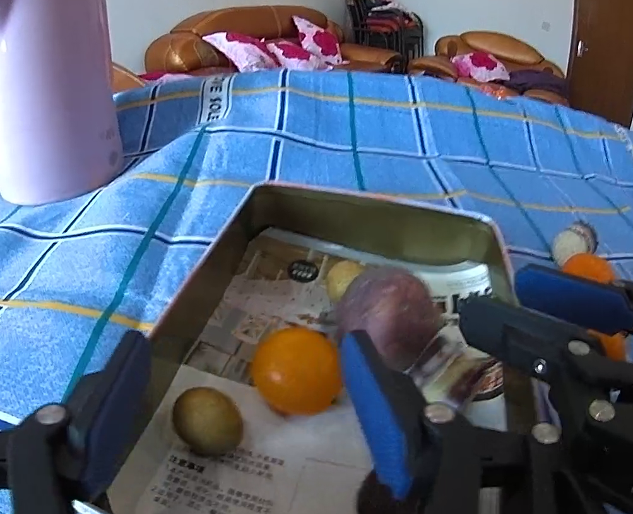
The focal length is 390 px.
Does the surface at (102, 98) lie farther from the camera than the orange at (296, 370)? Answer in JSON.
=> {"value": true}
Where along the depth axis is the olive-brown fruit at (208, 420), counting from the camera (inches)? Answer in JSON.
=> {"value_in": 5.1}
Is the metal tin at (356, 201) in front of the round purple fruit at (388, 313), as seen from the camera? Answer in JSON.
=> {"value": false}
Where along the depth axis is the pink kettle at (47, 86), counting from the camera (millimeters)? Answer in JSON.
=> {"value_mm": 235}
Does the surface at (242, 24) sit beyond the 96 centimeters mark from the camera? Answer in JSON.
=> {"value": true}
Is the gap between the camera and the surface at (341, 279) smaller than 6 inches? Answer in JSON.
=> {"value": false}
